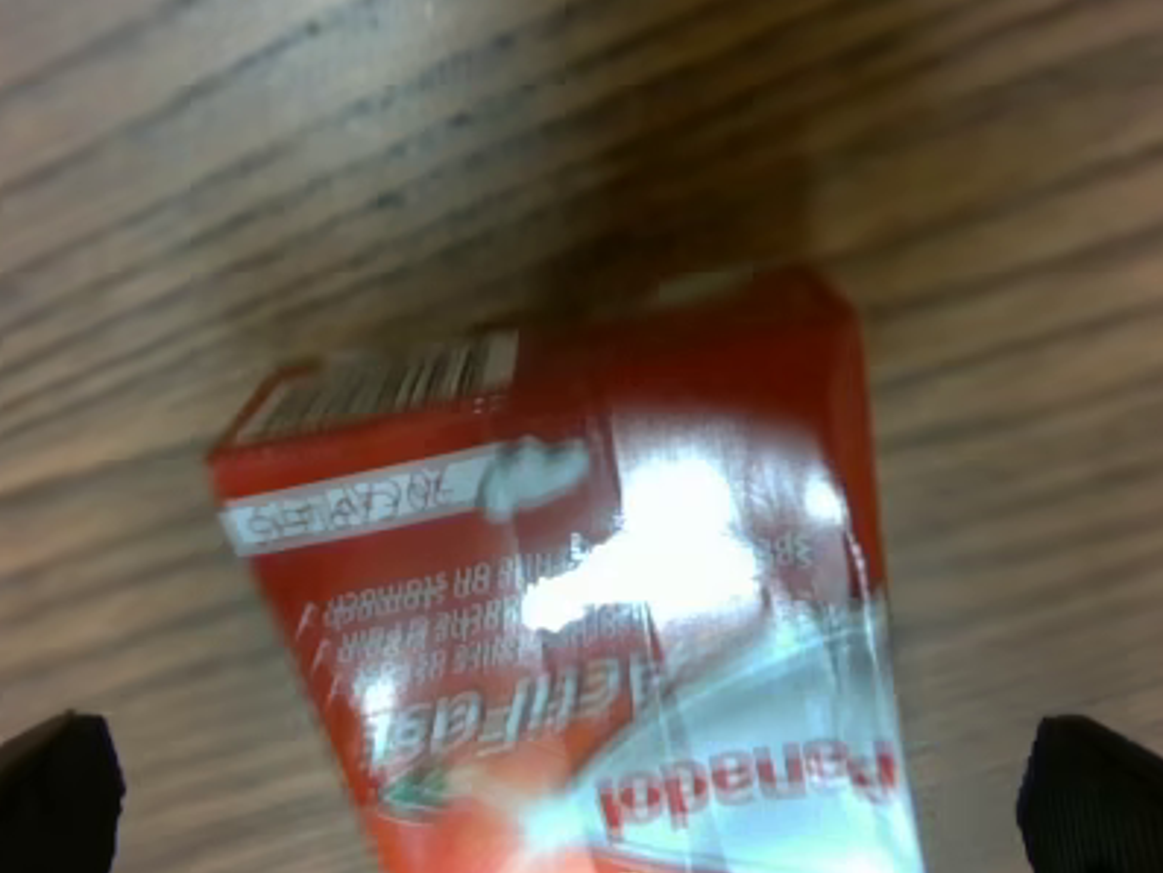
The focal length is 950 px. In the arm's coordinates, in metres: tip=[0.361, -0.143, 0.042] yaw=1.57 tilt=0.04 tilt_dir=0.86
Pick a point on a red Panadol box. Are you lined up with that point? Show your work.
Red Panadol box: at (549, 517)
Going straight down, the gripper lands at: (552, 672)
Gap right in the picture ≈ 0.000 m
Gap up in the picture ≈ 0.019 m
Picture right, in the arm's axes = (cos(yaw), sin(yaw)) = (cos(1.57), sin(1.57)) = (0.001, 1.000)
Picture up, in the arm's axes = (-sin(yaw), cos(yaw)) = (-1.000, 0.001)
Move = gap right × picture right + gap up × picture up = 0.000 × (0.001, 1.000) + 0.019 × (-1.000, 0.001) = (-0.019, 0.000) m
Target = tip + move = (0.361, -0.143) + (-0.019, 0.000) = (0.342, -0.143) m
Distance to move = √((-0.019)² + 0.000²) = 0.019 m
Lined up (within 0.02 m)? 0.019 < 0.02, so yes
